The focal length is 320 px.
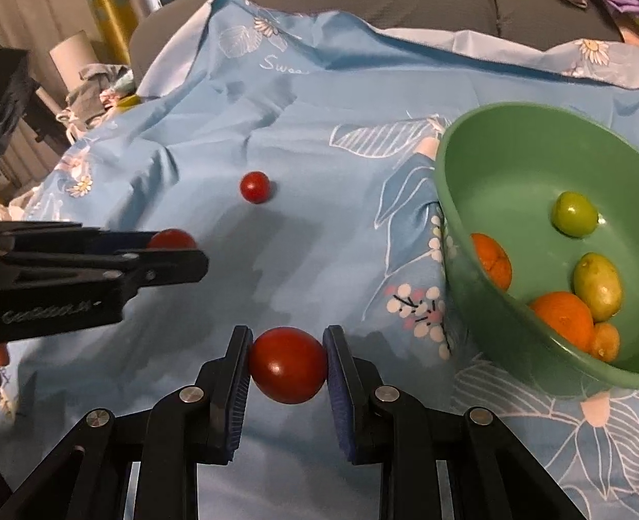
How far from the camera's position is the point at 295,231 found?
24.2 centimetres

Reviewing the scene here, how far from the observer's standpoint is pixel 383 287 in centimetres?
17.8

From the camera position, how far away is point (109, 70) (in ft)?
1.887

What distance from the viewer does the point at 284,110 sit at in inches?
14.18

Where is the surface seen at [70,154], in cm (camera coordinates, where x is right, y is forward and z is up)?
(-45.6, 42.7, 19.5)

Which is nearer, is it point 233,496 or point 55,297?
point 55,297

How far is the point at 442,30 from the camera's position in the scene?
1.270 feet

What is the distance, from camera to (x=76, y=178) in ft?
1.241

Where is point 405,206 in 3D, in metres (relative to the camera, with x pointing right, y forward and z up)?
(0.060, 0.211, 0.036)

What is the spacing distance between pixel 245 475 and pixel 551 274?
22.0 centimetres

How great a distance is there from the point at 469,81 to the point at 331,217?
32.4 cm

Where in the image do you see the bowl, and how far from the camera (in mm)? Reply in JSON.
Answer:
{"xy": [459, 230], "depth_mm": 123}

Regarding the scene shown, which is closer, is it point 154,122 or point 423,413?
point 423,413

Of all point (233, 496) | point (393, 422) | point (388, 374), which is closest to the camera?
point (393, 422)

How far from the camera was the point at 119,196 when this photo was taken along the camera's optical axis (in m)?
0.279

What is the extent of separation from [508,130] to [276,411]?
0.241 m

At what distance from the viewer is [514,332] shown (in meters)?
0.106

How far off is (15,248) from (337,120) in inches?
12.59
